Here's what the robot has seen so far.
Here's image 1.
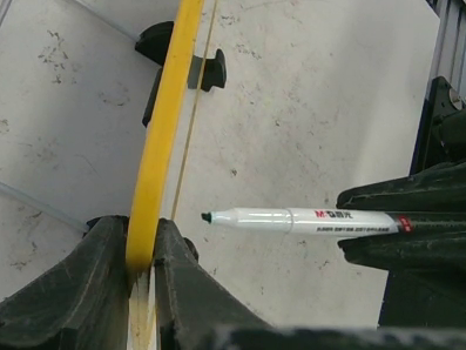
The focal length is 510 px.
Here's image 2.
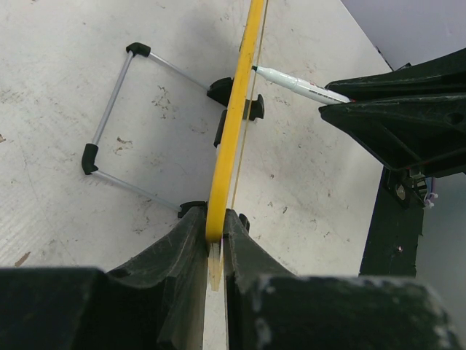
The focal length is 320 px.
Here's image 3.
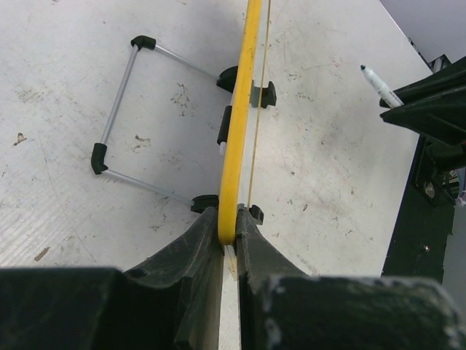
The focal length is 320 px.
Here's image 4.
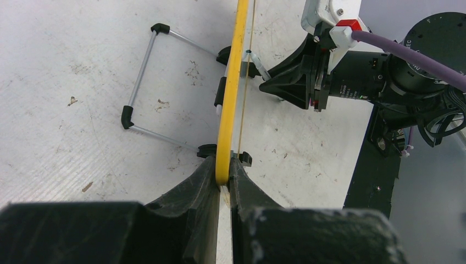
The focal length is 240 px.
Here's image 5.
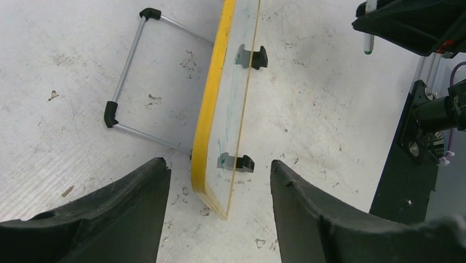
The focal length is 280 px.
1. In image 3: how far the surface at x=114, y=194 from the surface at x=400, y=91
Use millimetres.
285 mm.
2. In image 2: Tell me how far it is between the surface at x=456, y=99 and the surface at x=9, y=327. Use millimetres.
239 mm.
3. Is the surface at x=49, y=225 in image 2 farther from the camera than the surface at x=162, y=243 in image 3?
Nope.
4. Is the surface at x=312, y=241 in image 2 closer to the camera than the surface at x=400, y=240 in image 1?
Nope.
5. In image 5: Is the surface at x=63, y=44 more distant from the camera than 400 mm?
Nope.
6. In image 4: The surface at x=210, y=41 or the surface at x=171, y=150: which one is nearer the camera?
The surface at x=171, y=150.
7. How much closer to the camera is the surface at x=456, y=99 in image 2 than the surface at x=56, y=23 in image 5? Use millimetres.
85 mm.
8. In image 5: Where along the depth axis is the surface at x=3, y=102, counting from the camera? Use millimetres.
244 mm.
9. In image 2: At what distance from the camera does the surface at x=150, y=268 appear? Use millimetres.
77 mm.
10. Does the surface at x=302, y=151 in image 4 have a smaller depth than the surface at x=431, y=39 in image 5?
Nope.
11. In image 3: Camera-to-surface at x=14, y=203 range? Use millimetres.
239 mm.
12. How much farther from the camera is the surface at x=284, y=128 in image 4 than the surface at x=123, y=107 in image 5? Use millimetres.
107 mm.
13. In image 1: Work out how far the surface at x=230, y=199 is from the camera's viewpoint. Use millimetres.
389 mm.
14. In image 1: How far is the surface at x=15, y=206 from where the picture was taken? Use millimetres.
274 mm.
